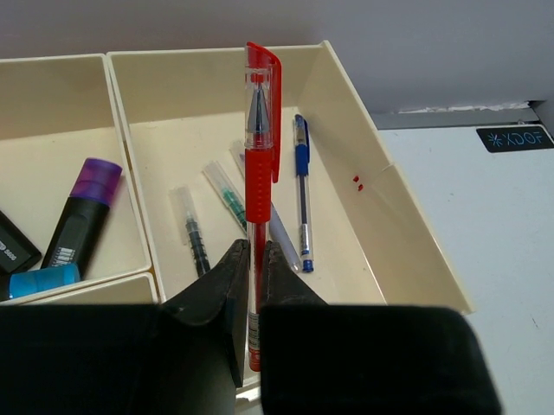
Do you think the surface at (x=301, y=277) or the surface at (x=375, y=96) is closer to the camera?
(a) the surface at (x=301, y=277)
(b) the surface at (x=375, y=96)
a

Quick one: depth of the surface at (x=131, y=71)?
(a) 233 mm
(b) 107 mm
a

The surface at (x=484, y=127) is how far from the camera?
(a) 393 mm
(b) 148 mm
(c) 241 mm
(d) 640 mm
a

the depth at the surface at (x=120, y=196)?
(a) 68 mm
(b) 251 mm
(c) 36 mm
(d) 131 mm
b

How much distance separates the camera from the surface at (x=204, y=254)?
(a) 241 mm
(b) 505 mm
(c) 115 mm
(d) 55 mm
a

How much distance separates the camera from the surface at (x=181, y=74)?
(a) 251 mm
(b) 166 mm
a

